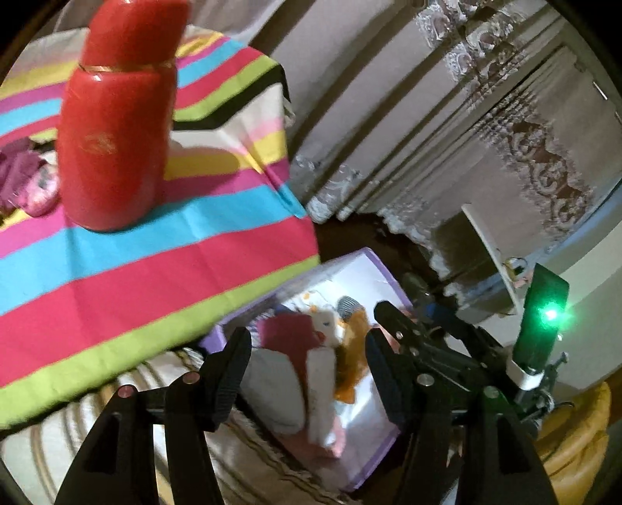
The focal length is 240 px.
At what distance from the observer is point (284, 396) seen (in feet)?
0.77

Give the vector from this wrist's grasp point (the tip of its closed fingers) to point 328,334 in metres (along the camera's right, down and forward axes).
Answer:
(0.032, 0.065, 0.204)

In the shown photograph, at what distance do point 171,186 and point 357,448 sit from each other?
43.6 cm

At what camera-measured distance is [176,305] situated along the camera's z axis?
20.1 centimetres

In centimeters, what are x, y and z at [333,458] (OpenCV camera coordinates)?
(3.6, 25.8, 24.1)

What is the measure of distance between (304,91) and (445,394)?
2.280 feet

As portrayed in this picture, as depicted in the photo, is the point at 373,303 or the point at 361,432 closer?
the point at 361,432

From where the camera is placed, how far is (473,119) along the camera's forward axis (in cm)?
98.3

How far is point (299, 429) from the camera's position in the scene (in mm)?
223

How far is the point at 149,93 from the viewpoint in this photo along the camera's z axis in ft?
0.37

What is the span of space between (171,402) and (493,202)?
5.795 feet

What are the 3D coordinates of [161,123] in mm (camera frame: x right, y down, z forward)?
(-127, -125, 153)

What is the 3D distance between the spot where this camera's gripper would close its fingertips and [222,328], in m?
0.11

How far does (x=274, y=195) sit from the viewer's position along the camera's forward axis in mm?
345

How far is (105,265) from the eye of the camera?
173 mm

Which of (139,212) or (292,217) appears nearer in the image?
(139,212)

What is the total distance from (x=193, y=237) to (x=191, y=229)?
0.01 metres

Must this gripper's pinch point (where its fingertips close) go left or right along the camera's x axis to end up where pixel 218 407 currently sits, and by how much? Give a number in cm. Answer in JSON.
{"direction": "left", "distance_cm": 3.1}

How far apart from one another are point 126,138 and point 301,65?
541mm

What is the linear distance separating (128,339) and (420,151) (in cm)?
135.3

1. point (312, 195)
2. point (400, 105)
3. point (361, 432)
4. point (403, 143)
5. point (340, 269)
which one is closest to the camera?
point (361, 432)

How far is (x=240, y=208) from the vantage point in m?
0.31

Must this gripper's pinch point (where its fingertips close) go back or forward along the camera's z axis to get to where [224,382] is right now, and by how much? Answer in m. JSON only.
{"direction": "back", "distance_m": 0.051}

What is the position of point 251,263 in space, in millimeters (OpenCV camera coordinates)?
(-64, -3, 272)

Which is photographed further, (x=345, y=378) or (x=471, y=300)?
(x=471, y=300)

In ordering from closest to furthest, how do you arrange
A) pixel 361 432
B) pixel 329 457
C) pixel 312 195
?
pixel 329 457
pixel 361 432
pixel 312 195

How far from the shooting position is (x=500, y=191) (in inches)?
44.11
